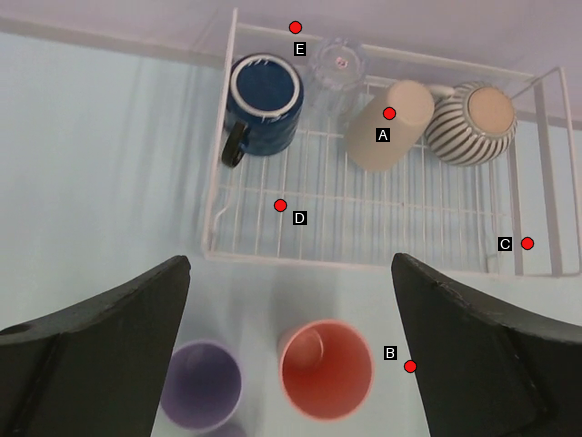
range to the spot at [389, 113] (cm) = 35.9
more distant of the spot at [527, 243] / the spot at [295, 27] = spot at [527, 243]
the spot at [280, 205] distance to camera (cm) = 47.0
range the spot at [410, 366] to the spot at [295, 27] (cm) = 45.6
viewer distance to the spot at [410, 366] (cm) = 45.3
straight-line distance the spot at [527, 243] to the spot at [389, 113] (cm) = 32.9
